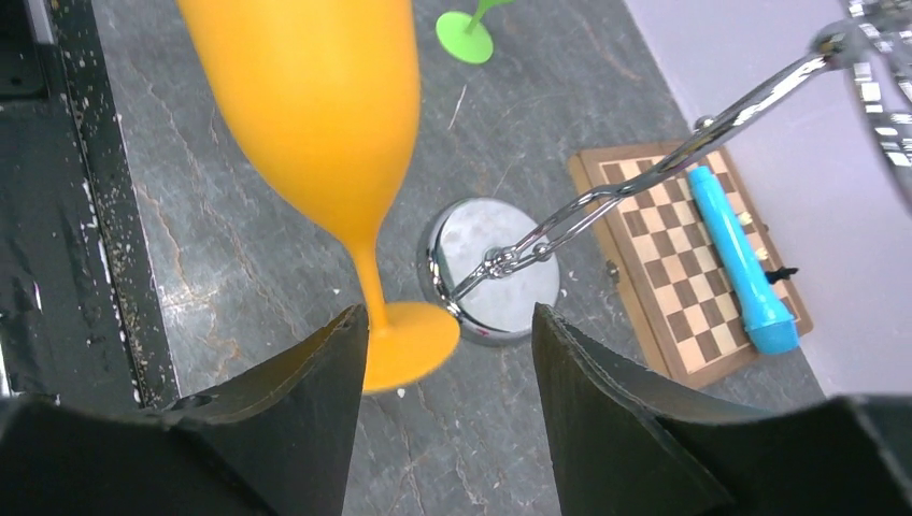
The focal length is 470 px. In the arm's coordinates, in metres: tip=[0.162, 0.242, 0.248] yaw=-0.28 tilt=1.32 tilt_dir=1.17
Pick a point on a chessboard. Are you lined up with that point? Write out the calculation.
Chessboard: at (656, 246)
Going straight down, the gripper lands at: (387, 354)
Gap right in the image ≈ 0.350 m
Gap up in the image ≈ 0.180 m
Image right, in the arm's axes = (cos(yaw), sin(yaw)) = (cos(-0.28), sin(-0.28)) = (0.961, -0.276)
Image up, in the arm's axes = (-sin(yaw), cos(yaw)) = (0.276, 0.961)
Move = gap right × image right + gap up × image up = 0.350 × (0.961, -0.276) + 0.180 × (0.276, 0.961) = (0.386, 0.076) m
Target = tip + move = (0.162, 0.242) + (0.386, 0.076) = (0.548, 0.318) m
Length of the move = √(0.386² + 0.076²) = 0.393 m
Lined up (within 0.02 m)? 0.393 ≥ 0.02, so no
